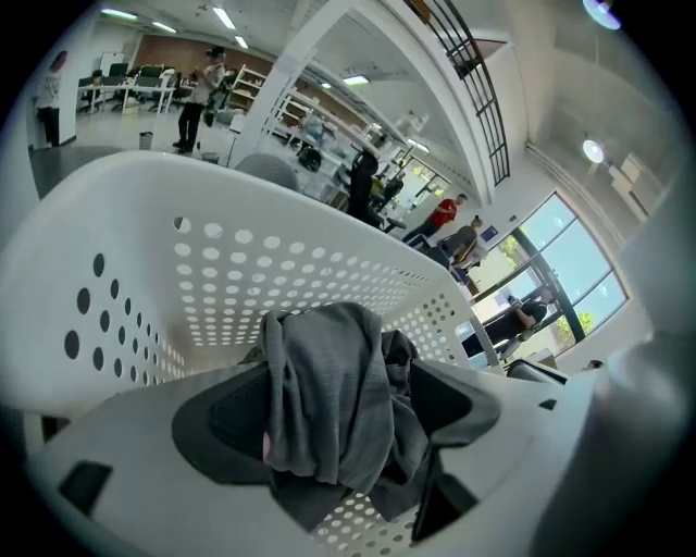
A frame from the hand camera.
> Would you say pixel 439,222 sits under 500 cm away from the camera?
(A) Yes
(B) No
(A) Yes
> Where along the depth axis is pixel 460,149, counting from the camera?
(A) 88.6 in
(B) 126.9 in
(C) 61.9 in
(A) 88.6 in
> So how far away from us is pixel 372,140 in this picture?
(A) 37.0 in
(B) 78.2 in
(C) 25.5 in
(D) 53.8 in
(B) 78.2 in
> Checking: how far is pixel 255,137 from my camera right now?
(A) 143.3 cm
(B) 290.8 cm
(A) 143.3 cm
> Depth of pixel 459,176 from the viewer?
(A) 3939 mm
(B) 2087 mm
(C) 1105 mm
(A) 3939 mm
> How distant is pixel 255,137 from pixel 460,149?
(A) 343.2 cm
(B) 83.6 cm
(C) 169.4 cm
(A) 343.2 cm
